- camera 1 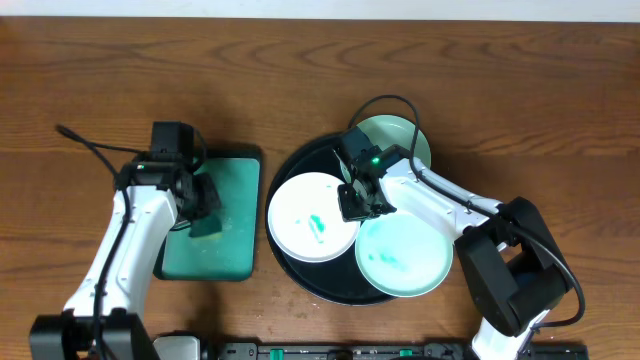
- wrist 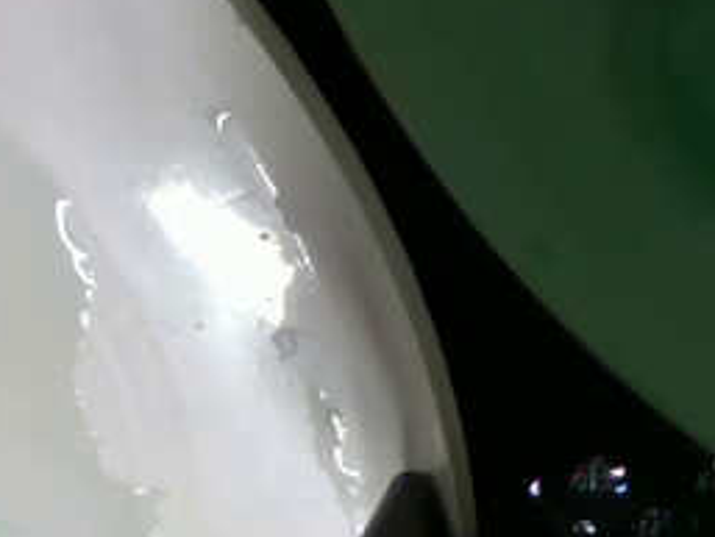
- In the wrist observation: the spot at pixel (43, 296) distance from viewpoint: 10.0 cm
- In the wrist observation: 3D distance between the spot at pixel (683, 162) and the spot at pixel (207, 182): 4.6 cm
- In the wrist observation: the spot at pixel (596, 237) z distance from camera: 8.2 cm
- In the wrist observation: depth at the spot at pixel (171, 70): 8.8 cm
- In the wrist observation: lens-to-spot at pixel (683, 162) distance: 8.0 cm
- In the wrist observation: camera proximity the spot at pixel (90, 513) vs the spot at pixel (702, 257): The spot at pixel (702, 257)
